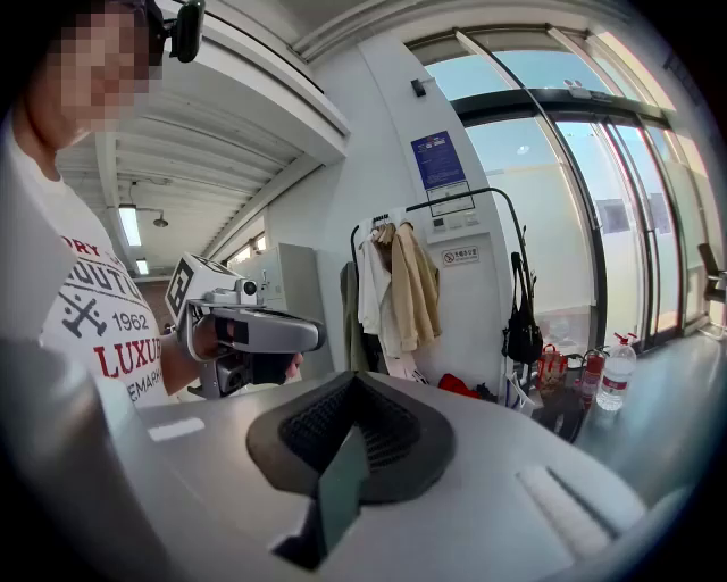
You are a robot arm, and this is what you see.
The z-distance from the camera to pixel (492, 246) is 963 millimetres.
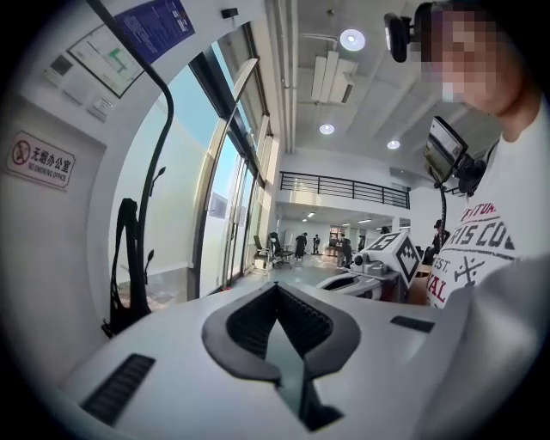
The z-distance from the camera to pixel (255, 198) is 3477 millimetres.
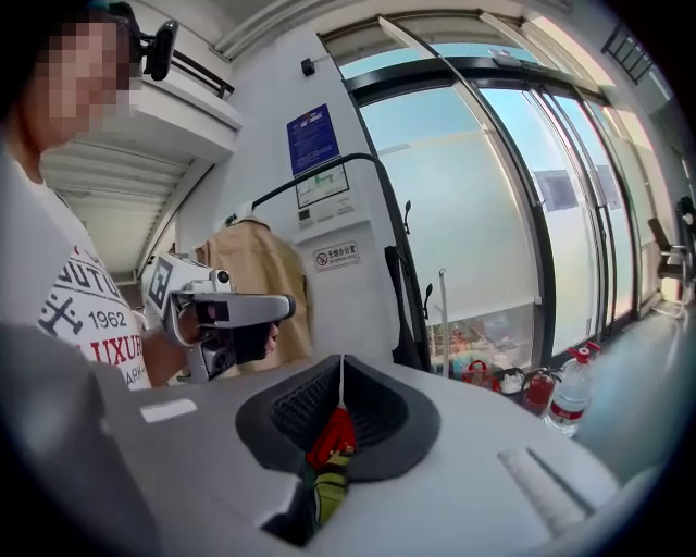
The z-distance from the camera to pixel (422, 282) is 1041 millimetres.
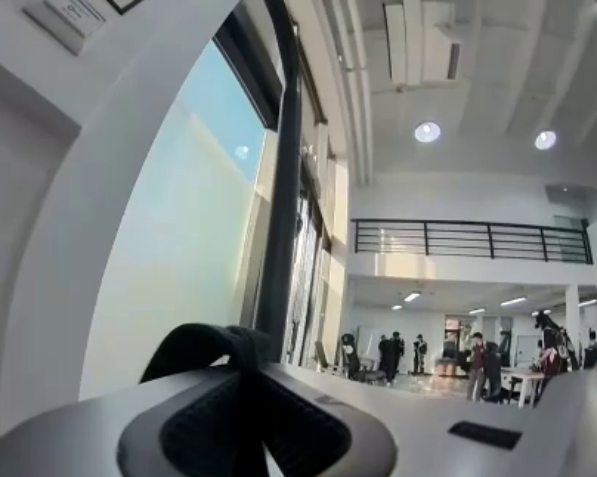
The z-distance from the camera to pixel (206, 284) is 935 millimetres.
